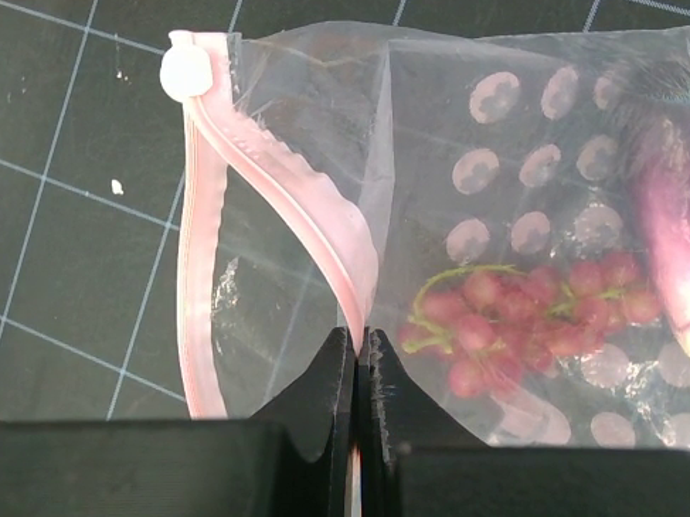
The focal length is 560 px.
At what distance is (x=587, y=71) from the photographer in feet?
1.038

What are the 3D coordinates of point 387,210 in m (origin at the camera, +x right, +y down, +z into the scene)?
(0.026, -0.029, 0.338)

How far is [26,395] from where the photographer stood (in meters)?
0.409

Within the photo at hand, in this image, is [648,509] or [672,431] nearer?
[648,509]

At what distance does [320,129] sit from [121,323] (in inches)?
7.59

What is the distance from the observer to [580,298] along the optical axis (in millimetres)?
316

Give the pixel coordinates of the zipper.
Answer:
(216, 218)

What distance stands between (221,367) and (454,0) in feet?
0.888

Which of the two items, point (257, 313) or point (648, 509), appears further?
point (257, 313)

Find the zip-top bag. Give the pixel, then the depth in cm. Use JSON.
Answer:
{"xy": [507, 218], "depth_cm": 32.8}

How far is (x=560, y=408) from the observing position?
318mm

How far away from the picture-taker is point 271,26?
362mm

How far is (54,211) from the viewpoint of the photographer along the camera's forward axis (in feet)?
1.318

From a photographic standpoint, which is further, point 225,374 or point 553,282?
point 225,374

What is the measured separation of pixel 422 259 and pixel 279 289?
9.4 centimetres

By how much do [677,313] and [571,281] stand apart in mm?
60

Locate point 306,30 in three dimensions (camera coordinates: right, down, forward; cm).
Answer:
(-2.4, -14.4, 35.6)

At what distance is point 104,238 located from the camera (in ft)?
1.287

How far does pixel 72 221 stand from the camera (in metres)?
0.398
